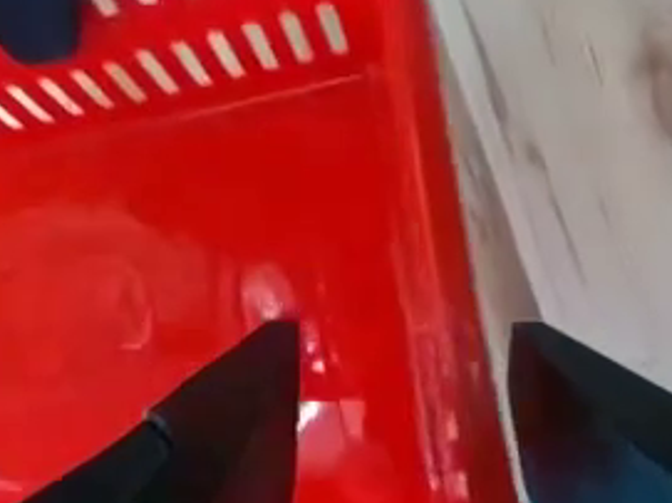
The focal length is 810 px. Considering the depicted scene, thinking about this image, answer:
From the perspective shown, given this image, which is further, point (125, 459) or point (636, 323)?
point (636, 323)

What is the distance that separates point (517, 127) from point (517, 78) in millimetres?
17

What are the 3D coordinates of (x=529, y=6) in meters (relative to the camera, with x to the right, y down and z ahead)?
(0.067, -0.086, 0.276)

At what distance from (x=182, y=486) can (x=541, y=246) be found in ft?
0.76

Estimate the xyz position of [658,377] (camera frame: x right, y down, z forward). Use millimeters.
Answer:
(105, 41, 262)

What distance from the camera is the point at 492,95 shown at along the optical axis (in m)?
0.28

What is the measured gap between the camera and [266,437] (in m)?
0.08

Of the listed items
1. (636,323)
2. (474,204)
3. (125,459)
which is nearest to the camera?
(125,459)

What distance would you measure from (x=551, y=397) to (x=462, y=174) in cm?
20.6

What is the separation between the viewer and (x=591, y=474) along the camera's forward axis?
80 millimetres

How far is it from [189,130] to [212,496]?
5.25 inches

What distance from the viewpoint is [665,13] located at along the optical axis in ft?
0.84

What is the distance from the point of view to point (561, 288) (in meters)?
0.28

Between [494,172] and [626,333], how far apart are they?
7.1 centimetres

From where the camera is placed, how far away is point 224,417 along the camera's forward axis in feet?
0.25

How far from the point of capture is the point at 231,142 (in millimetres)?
181

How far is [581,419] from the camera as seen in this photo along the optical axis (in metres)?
0.08

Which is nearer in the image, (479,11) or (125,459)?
(125,459)

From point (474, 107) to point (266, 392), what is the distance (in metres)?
0.22

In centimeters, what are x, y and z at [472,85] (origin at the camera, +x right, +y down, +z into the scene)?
(4.9, -6.0, 28.6)

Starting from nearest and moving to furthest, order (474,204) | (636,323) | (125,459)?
(125,459) → (636,323) → (474,204)

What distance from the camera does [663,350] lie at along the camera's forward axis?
0.26 m
